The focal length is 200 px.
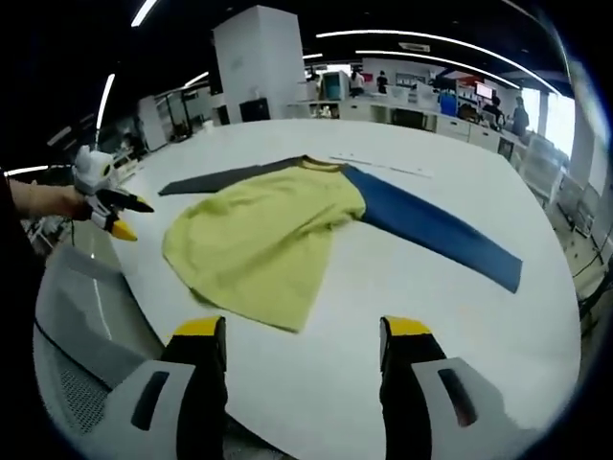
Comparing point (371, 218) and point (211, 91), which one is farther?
point (211, 91)

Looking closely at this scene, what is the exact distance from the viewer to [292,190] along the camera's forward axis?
0.411 meters

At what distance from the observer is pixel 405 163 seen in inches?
19.42

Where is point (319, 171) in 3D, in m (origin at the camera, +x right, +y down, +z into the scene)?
(0.040, -0.145, 0.477)

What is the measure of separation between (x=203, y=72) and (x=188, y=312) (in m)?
6.376

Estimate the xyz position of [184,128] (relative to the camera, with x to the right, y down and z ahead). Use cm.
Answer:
(-369.1, -317.7, 497.0)

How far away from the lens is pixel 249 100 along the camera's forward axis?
8.516 feet

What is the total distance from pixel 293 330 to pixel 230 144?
894mm

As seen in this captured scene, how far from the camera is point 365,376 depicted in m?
0.150

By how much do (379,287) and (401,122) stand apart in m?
3.187

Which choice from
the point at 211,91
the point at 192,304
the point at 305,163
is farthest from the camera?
the point at 211,91

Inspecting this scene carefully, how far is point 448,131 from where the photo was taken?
5.135 ft

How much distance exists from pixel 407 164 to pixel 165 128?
6.674 meters

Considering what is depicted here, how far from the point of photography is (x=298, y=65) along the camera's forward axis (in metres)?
2.537

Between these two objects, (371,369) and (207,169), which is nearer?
(371,369)

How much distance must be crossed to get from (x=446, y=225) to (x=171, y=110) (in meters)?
6.934

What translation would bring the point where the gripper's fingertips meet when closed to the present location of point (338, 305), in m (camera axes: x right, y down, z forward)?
(0.030, 0.030, 0.090)

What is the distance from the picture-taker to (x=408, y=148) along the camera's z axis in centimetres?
59.4

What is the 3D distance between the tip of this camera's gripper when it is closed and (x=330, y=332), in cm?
8.6

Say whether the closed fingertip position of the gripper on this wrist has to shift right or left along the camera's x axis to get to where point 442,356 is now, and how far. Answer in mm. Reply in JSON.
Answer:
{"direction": "right", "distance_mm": 46}

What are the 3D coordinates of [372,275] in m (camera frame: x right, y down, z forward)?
(0.088, 0.057, 0.242)

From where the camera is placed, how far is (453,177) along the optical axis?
16.49 inches

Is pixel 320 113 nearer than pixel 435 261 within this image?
No

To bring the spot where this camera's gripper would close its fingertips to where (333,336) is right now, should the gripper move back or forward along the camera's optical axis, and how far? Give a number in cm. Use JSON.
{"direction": "forward", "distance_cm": 6.1}

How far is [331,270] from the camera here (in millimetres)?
257

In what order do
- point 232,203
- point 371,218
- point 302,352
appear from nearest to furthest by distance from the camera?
point 302,352, point 371,218, point 232,203

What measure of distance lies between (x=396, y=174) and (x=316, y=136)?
42.4 centimetres
